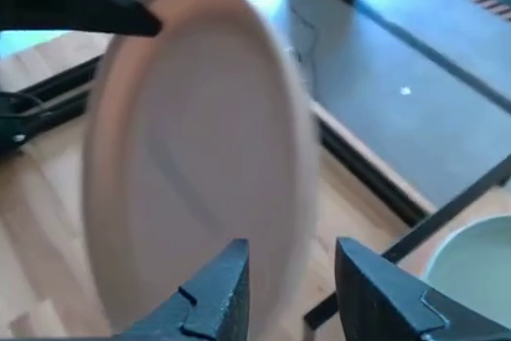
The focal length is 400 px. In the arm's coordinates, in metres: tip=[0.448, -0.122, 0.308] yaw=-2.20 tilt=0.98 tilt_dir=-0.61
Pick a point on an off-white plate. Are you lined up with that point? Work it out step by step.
Off-white plate: pixel (201, 149)
Where the gripper would land if lowered vertically: (288, 310)
Gap right in the image: about -0.038 m
Gap up in the image: about 0.079 m
Image right, in the arm's axes = (cos(yaw), sin(yaw)) = (cos(-2.20), sin(-2.20)) = (-0.589, -0.808)
Image up, in the arm's axes = (-sin(yaw), cos(yaw)) = (0.808, -0.589)
Move = gap right * image right + gap up * image up = -0.038 * (-0.589, -0.808) + 0.079 * (0.808, -0.589) = (0.086, -0.016) m
New position = tip + move = (0.448, -0.122) + (0.086, -0.016) = (0.534, -0.138) m
Length of the move = sqrt(0.086^2 + (-0.016)^2) = 0.087 m
Lined up (within 0.02 m)? 0.087 >= 0.02, so no
